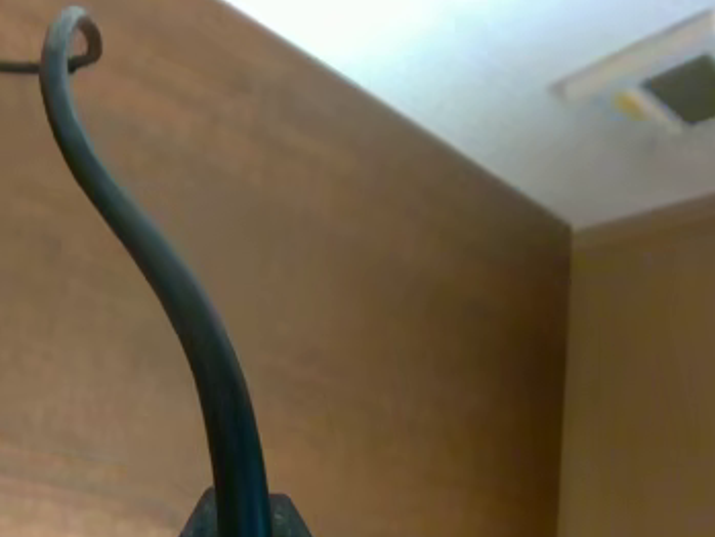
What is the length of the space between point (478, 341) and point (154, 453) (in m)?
0.368

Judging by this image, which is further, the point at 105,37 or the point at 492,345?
the point at 492,345

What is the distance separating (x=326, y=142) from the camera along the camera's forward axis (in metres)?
0.618

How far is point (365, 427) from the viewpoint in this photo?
0.577 meters

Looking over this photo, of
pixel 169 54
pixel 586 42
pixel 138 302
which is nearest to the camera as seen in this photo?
pixel 138 302

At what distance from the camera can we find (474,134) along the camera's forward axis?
2.313ft

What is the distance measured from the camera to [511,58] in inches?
23.66

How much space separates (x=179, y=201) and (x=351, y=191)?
0.592 feet

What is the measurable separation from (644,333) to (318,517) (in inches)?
16.60

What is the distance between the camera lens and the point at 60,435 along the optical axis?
1.324 ft

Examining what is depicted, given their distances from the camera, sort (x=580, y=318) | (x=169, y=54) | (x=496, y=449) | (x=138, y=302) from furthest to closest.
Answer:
(x=580, y=318) > (x=496, y=449) > (x=169, y=54) > (x=138, y=302)

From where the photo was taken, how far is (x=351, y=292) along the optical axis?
0.599m

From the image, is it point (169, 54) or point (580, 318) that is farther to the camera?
point (580, 318)

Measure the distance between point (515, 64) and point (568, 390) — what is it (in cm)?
37.2

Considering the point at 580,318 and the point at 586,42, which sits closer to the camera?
the point at 586,42

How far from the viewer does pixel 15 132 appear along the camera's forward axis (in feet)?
1.399

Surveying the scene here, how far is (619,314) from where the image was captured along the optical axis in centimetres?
78.3

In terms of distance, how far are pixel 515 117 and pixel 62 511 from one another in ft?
1.733

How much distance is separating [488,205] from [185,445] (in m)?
0.442

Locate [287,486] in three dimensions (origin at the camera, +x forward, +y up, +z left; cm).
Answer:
(51.1, -17.0, 5.4)

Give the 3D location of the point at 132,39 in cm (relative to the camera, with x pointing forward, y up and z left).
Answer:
(50.3, 17.9, 17.5)

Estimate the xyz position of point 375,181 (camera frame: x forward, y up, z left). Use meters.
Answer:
(0.649, 0.083, -0.015)

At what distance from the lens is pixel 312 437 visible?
0.537 meters
